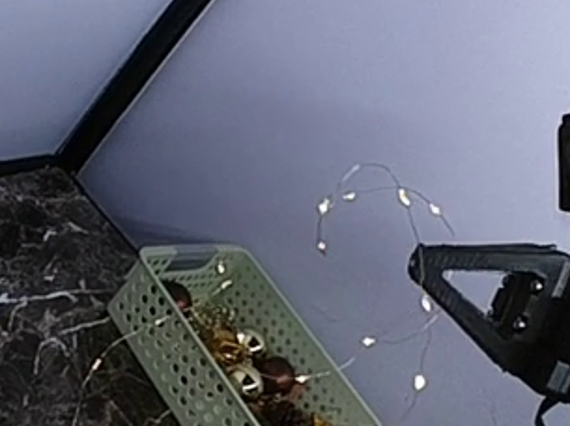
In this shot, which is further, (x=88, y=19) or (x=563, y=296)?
(x=88, y=19)

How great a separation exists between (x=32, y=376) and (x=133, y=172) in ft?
1.283

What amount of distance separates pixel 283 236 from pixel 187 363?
24.9 cm

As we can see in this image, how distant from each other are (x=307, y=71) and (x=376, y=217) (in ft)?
0.627

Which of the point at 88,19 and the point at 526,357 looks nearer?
the point at 526,357

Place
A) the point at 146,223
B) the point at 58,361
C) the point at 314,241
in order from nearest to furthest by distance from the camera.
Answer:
1. the point at 58,361
2. the point at 314,241
3. the point at 146,223

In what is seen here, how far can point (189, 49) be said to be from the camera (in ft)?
2.619

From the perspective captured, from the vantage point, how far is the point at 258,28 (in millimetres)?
766

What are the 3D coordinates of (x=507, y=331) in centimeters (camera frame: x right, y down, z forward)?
(11.5, 6.0, 31.5)

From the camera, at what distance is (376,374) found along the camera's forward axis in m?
0.787

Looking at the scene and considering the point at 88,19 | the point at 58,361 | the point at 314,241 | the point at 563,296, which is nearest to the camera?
the point at 563,296

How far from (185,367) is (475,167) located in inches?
15.21

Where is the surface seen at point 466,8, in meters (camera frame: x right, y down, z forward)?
(0.209, -0.228, 0.685)

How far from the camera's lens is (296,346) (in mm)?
762

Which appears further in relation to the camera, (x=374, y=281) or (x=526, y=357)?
(x=374, y=281)

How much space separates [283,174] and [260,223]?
6.9 centimetres

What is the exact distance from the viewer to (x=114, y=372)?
1.955 ft

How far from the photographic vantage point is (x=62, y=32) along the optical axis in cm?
64.0

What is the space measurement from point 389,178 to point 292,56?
0.608ft

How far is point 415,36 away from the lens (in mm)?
709

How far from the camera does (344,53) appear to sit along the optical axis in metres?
0.739

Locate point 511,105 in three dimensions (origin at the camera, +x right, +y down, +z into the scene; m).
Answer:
(0.256, -0.118, 0.688)

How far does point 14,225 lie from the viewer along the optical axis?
643mm
